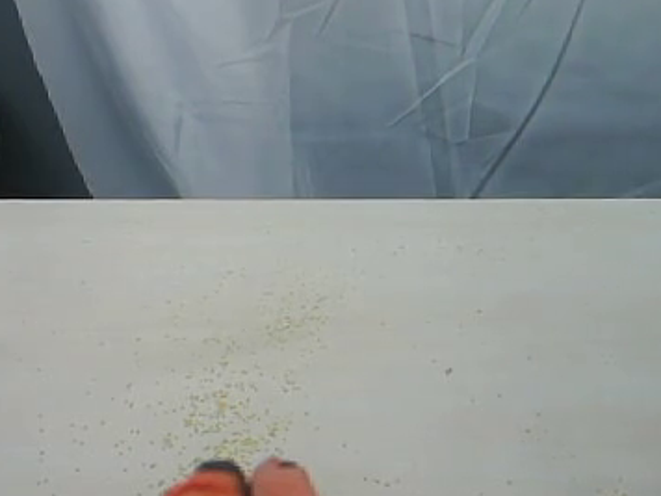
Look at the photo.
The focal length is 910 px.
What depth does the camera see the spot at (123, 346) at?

The depth is 0.535 m.

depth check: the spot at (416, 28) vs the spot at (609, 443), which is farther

That's the spot at (416, 28).

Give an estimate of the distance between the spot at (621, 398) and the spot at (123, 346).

It's about 0.277 m.

